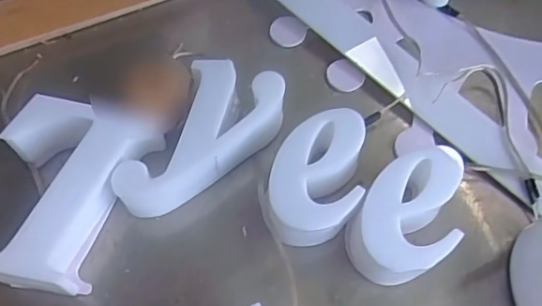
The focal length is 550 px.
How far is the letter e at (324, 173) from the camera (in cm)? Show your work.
Edge pixels: (317, 113), (317, 244)
Real size ~ 9.3 cm
Size in pixels = 244 - 113 = 131 px
Distance = focal length * real size / size in pixels = 550 * 9.3 / 131 = 39.0 cm
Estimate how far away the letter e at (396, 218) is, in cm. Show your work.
Edge pixels: (406, 154), (406, 282)
Real size ~ 8.9 cm
Size in pixels = 282 - 154 = 128 px
Distance = focal length * real size / size in pixels = 550 * 8.9 / 128 = 38.2 cm
